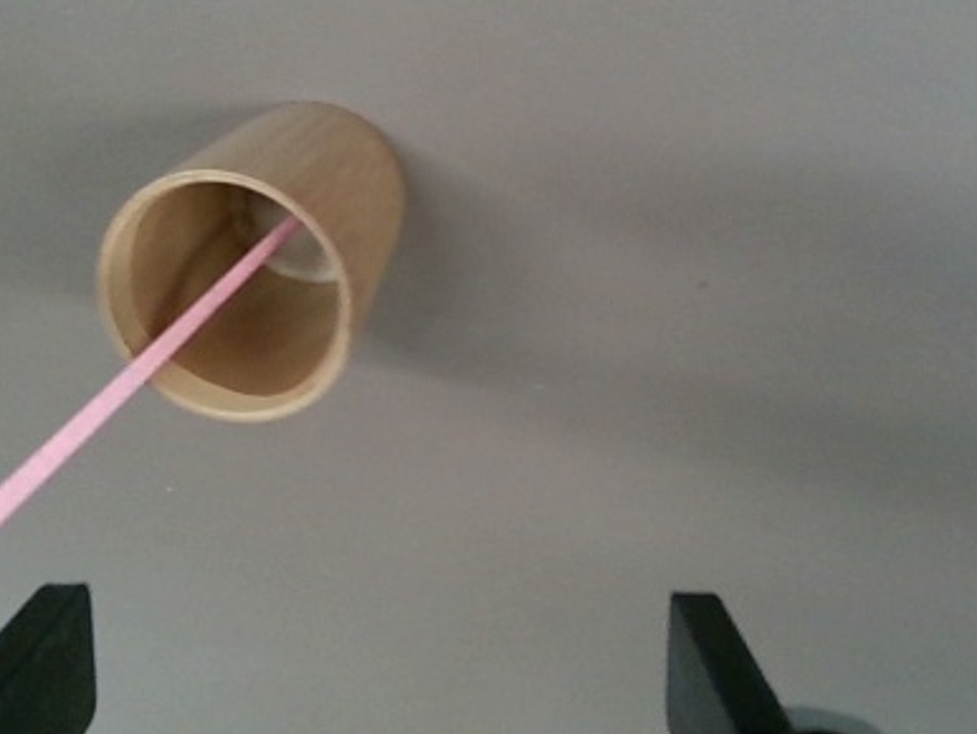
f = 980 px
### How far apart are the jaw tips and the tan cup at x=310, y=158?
Around 19.1 cm

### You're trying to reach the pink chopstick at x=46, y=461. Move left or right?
Left

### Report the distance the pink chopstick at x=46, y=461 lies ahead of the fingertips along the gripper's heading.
Around 11.3 cm

